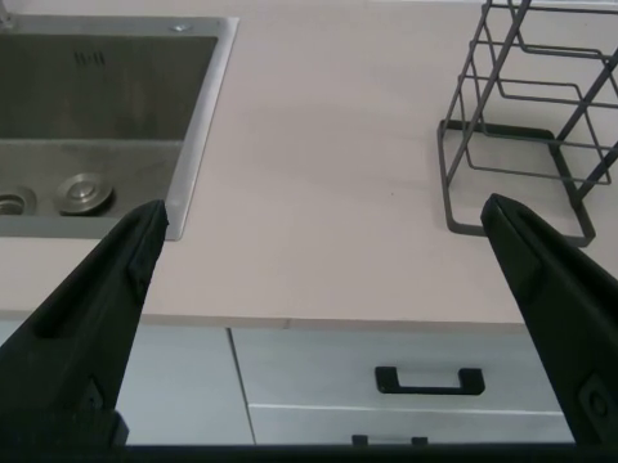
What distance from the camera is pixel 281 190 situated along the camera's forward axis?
14.61 inches

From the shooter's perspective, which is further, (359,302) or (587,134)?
(587,134)

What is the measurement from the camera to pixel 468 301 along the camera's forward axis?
304 mm

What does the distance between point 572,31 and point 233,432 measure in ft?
2.462

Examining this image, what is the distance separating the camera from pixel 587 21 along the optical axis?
661mm

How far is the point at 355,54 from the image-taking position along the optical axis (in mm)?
545

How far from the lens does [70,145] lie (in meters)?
0.649

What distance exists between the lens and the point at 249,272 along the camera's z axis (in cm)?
31.3

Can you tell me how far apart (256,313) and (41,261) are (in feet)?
0.564

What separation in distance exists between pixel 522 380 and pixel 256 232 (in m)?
0.294

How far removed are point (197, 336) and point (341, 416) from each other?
24.8 centimetres

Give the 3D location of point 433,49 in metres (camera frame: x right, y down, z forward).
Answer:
(0.165, -0.242, 0.565)

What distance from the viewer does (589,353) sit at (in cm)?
8.4

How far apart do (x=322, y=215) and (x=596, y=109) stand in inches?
14.33

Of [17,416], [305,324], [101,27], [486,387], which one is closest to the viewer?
[17,416]

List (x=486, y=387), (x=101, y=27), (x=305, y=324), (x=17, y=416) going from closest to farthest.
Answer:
1. (x=17, y=416)
2. (x=305, y=324)
3. (x=486, y=387)
4. (x=101, y=27)

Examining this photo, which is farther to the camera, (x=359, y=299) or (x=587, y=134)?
(x=587, y=134)

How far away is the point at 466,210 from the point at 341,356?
16.5 cm

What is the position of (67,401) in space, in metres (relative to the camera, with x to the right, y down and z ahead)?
(-0.040, 0.028, 0.068)

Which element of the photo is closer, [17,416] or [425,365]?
[17,416]

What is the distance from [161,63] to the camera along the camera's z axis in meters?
0.589

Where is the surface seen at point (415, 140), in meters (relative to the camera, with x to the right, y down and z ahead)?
(0.106, -0.091, 0.426)

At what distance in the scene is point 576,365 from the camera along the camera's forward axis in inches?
3.46
